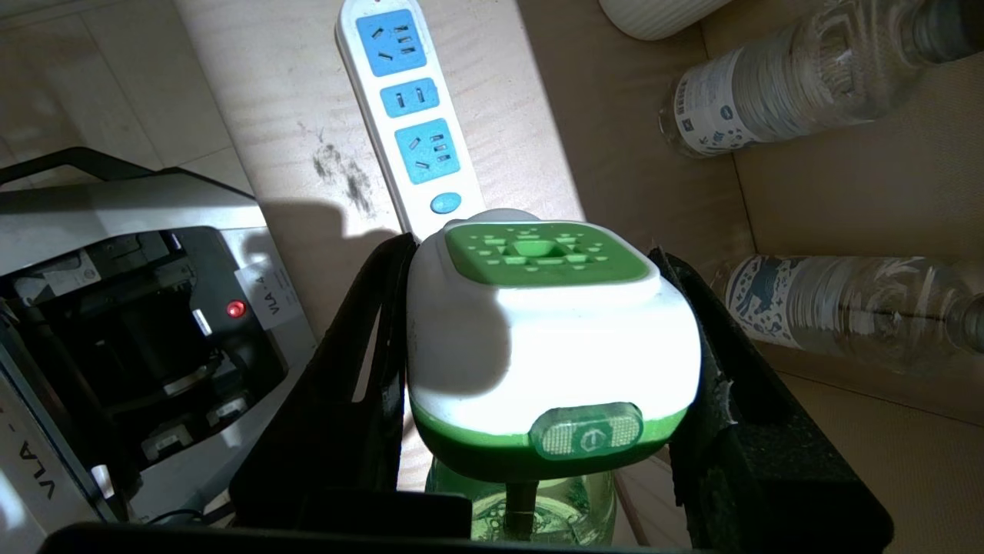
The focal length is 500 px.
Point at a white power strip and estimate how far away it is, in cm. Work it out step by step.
Pixel: (380, 29)
Opposite edges: (366, 126), (449, 97)
Size in the image = sqrt((449 - 366)^2 + (126 - 97)^2) = 88 px
True size: about 5.4 cm
Distance from the camera = focal length * true size / size in the image = 500 * 5.4 / 88 = 30.7 cm
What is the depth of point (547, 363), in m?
0.072
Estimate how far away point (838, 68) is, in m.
0.258
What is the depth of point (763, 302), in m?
0.356
